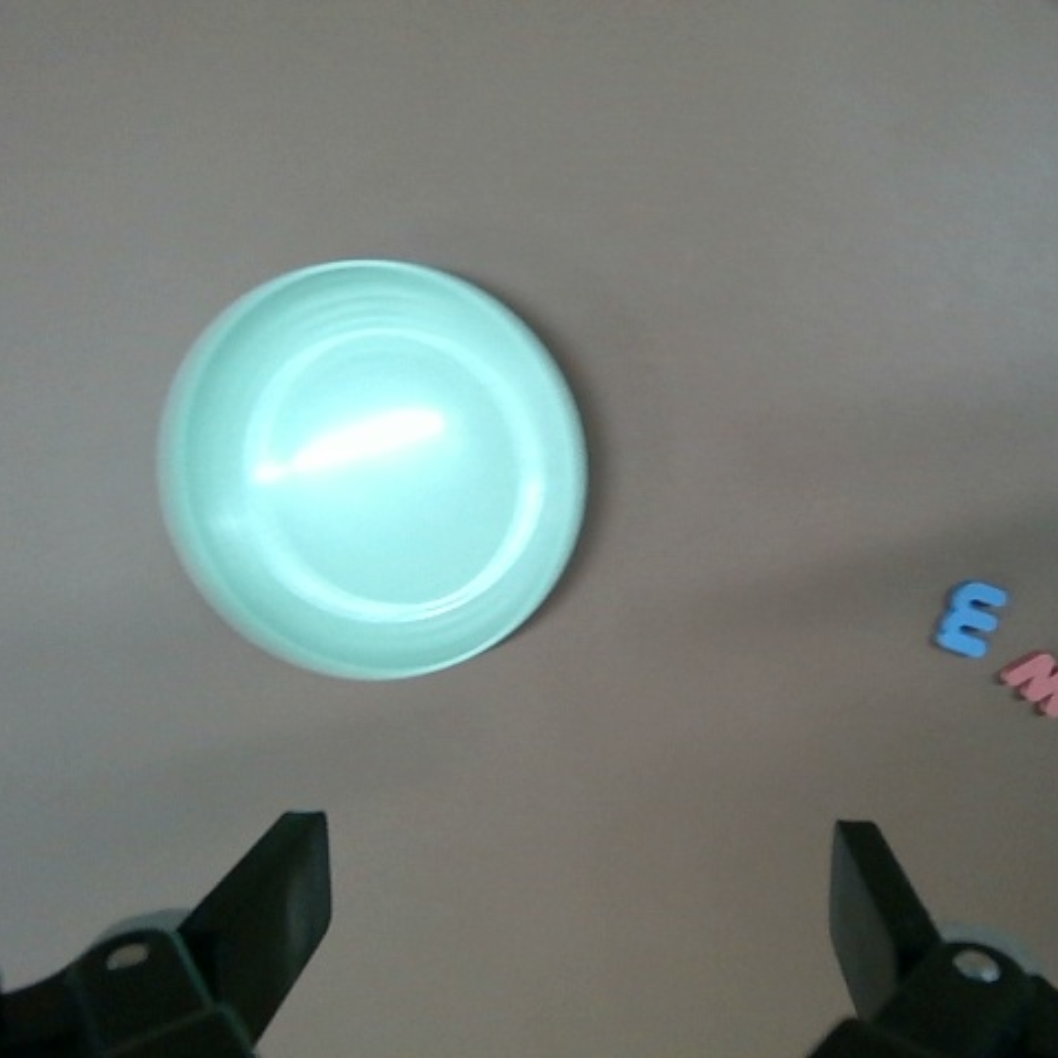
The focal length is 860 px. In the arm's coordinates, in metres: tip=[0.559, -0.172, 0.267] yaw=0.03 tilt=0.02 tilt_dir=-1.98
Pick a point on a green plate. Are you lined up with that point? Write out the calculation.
Green plate: at (373, 468)
Spot straight below the gripper: (621, 600)
Gap right in the image: about -0.121 m
Gap up in the image: about 0.071 m
Image right, in the arm's axes = (cos(yaw), sin(yaw)) = (cos(0.03), sin(0.03)) = (1.000, 0.030)
Image up, in the arm's axes = (-sin(yaw), cos(yaw)) = (-0.030, 1.000)
Move = gap right * image right + gap up * image up = -0.121 * (1.000, 0.030) + 0.071 * (-0.030, 1.000) = (-0.123, 0.067) m
Target = tip + move = (0.559, -0.172) + (-0.123, 0.067) = (0.436, -0.105) m
Distance to move = sqrt((-0.123)^2 + 0.067^2) = 0.140 m
Lined up (within 0.02 m)? 0.140 >= 0.02, so no
